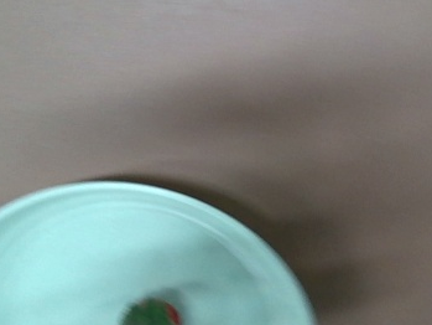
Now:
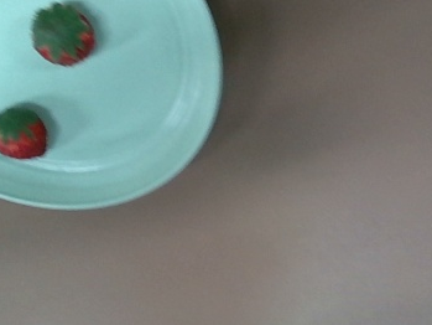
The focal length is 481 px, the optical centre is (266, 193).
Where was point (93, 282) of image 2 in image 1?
out of view
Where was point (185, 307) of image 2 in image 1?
out of view
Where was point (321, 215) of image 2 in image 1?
out of view
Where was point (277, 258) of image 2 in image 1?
out of view
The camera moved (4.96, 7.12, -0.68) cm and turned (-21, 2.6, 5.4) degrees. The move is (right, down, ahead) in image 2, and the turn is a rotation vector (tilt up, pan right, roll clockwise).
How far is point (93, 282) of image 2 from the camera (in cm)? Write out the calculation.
Same point in image 1: out of view, so can't triangulate
Depth ≈ 40.8 cm
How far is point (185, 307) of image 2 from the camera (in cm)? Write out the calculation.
Same point in image 1: out of view, so can't triangulate
Depth ≈ 44.1 cm
